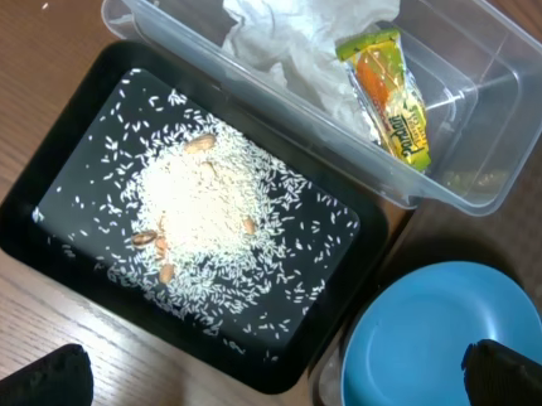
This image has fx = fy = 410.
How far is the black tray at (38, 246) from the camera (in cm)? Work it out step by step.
Actual size ≈ 29.7 cm
Edge pixels: (50, 131), (347, 305)
Apparent size = sqrt((347 - 50)^2 + (305 - 131)^2) = 344 px
Depth = focal length * actual size / apparent size = 410 * 29.7 / 344 = 35.4 cm
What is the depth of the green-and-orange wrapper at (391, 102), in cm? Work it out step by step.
Actual size ≈ 4.8 cm
Edge pixels: (367, 112), (419, 93)
Apparent size = sqrt((419 - 367)^2 + (112 - 93)^2) = 55 px
Depth = focal length * actual size / apparent size = 410 * 4.8 / 55 = 35.8 cm
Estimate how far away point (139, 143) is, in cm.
34.4
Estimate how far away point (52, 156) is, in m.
0.331
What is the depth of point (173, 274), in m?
0.358
